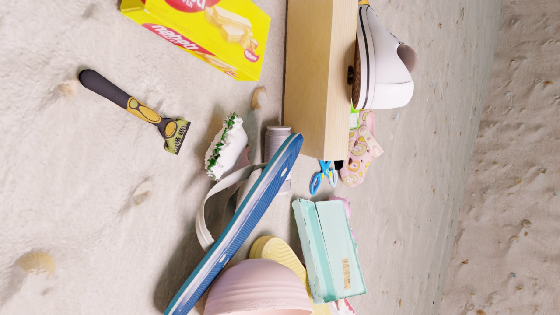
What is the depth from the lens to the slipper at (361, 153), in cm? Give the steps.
Edges: (373, 111), (353, 187)
Actual size across the view ≈ 17.7 cm
Size in the image = √((373 − 353)² + (187 − 111)²) = 79 px
Focal length ≈ 400 px
Depth = focal length × actual size / size in the image = 400 × 17.7 / 79 = 89.6 cm
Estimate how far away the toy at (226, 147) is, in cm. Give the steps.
Edges: (241, 118), (210, 177)
Actual size across the view ≈ 9.2 cm
Size in the image = √((241 − 210)² + (177 − 118)²) = 67 px
Depth = focal length × actual size / size in the image = 400 × 9.2 / 67 = 54.9 cm
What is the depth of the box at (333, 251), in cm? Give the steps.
Edges: (318, 201), (340, 299)
Actual size across the view ≈ 18.7 cm
Size in the image = √((340 − 318)² + (299 − 201)²) = 100 px
Depth = focal length × actual size / size in the image = 400 × 18.7 / 100 = 74.8 cm
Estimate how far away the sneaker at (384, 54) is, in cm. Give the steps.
Edges: (365, 0), (358, 108)
Actual size across the view ≈ 16.8 cm
Size in the image = √((365 − 358)² + (108 − 0)²) = 108 px
Depth = focal length × actual size / size in the image = 400 × 16.8 / 108 = 62.2 cm
